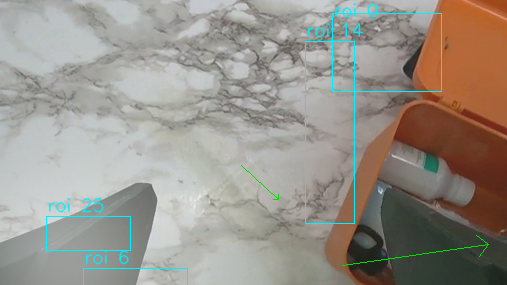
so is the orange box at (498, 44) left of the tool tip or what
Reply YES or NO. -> NO.
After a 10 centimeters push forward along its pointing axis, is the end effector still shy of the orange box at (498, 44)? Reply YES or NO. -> YES.
